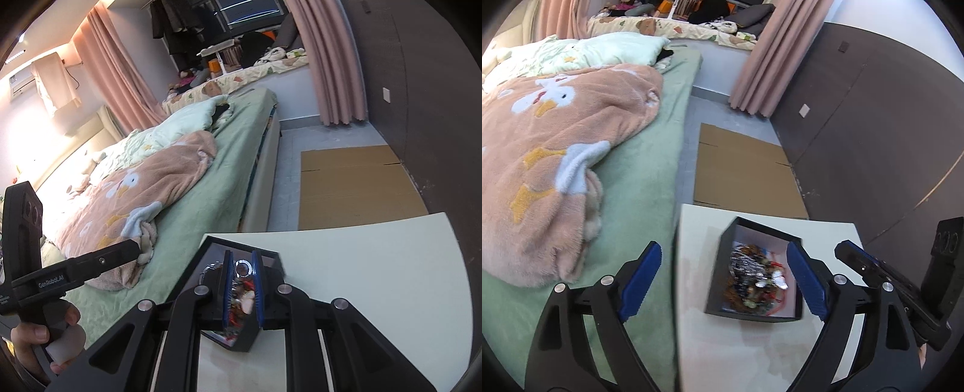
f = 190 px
Could you estimate how far the spot at pixel (617, 335) is from the camera?
[1] 6 centimetres
[2] 4 centimetres
-> 2
Depth estimate for the spot at pixel (596, 260), please.
[1] 12 centimetres
[2] 18 centimetres
-> 2
What's the depth to the green sheet seen at (651, 181)?
[1] 29 centimetres
[2] 17 centimetres
-> 1
Does the black box seen at (717, 271) fall at a range of less than 9.1 centimetres from the camera?
[1] Yes
[2] No
-> 2
Less than 17 centimetres from the camera: is that where the spot at pixel (611, 218) is?
[1] No
[2] Yes
-> 1
does the spot at pixel (686, 84) sit closer to the lens than the spot at pixel (798, 194) does
[1] No
[2] Yes
-> 2
